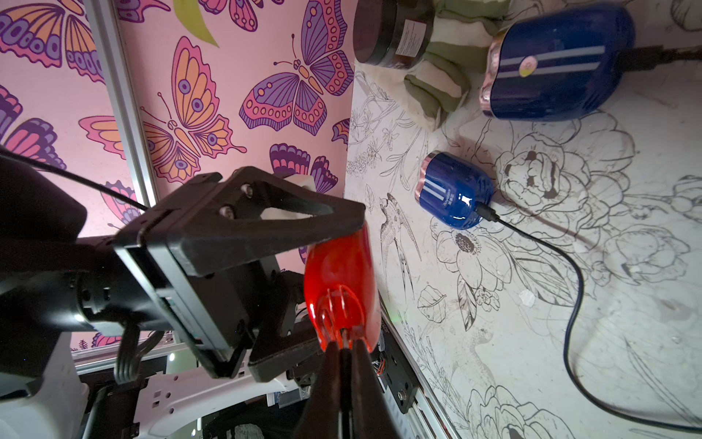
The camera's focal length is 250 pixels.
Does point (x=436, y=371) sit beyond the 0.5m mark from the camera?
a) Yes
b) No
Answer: b)
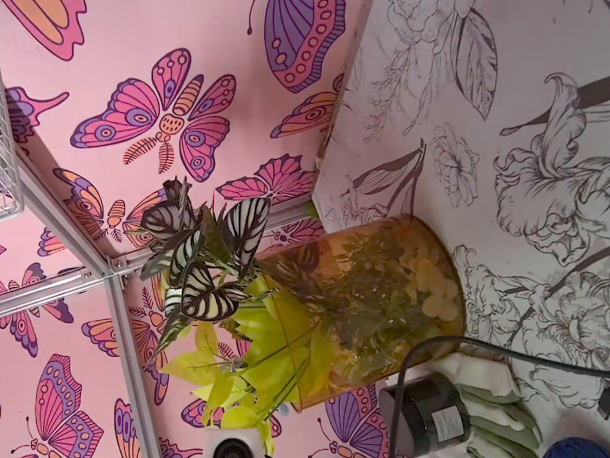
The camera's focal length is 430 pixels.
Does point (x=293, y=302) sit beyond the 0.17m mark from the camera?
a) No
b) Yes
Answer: b)
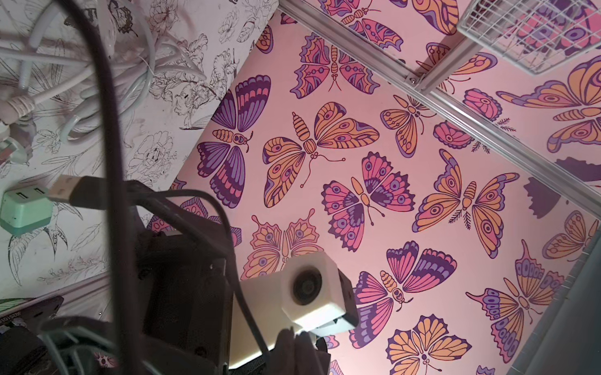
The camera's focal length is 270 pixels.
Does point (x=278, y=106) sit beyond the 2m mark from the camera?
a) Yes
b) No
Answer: b)
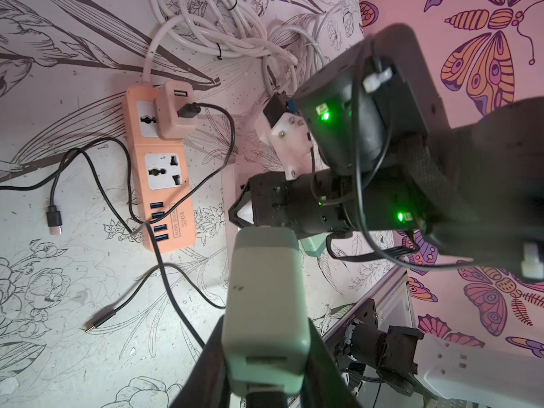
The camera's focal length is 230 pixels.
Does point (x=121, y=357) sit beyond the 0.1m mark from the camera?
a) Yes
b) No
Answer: a)
